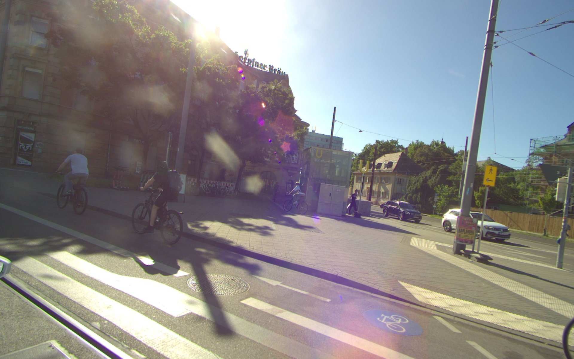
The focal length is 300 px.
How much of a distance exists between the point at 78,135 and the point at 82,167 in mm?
18877

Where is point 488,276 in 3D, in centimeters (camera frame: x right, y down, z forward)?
(489, 210, 722)

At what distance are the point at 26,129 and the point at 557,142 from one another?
5542 cm

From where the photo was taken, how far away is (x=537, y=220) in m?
34.9

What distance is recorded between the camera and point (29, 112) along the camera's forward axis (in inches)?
819

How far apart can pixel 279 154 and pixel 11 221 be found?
29.8 metres

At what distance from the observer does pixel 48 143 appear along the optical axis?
20978mm

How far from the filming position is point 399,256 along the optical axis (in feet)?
26.4

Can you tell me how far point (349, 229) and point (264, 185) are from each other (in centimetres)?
4030

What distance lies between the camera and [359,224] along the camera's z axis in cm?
1505

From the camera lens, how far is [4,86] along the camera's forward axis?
21001mm

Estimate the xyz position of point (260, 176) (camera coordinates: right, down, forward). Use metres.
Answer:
(-5.03, -1.85, 52.98)

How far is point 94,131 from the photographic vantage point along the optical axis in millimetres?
24136

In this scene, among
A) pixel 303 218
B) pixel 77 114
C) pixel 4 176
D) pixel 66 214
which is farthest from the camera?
pixel 77 114

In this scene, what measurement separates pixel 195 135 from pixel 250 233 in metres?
17.9

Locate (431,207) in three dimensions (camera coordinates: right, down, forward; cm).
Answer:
(2494, 329, 5150)

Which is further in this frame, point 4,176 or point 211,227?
point 4,176

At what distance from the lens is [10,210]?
7689mm

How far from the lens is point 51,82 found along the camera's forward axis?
2126 centimetres

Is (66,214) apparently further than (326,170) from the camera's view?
No

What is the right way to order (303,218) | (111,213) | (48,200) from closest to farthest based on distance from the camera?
(111,213) → (48,200) → (303,218)

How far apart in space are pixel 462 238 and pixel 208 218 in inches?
336

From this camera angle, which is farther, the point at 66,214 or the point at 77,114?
the point at 77,114
